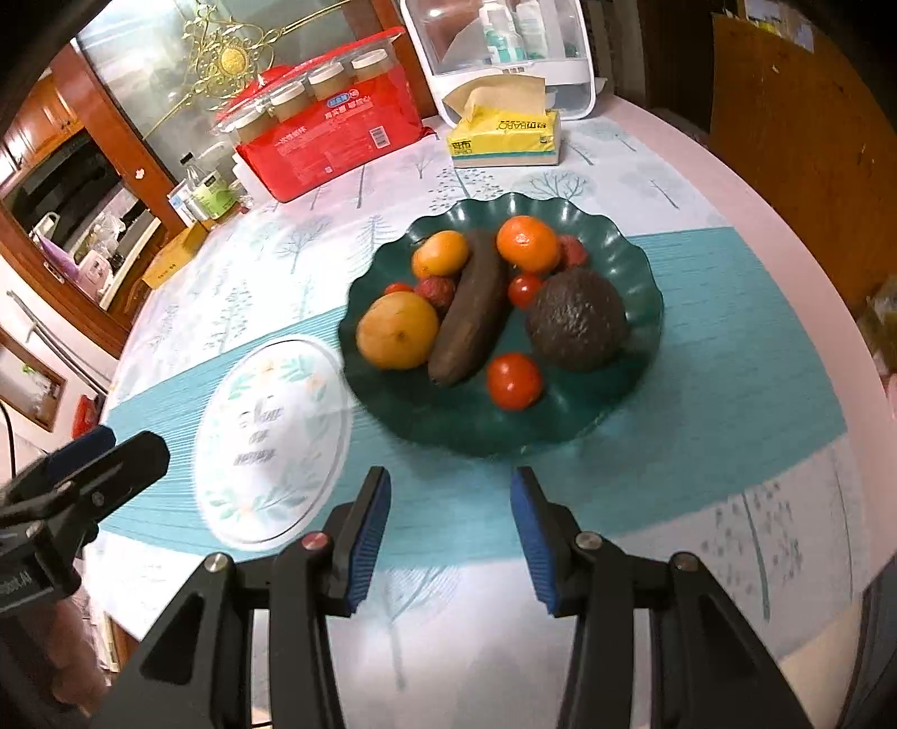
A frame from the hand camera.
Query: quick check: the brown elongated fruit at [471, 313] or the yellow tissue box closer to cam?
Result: the brown elongated fruit
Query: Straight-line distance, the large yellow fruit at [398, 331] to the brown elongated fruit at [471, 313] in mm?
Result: 47 millimeters
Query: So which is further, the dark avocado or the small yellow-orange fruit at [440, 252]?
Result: the small yellow-orange fruit
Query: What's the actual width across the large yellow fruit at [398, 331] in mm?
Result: 51 millimeters
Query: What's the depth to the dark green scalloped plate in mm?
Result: 205 millimeters
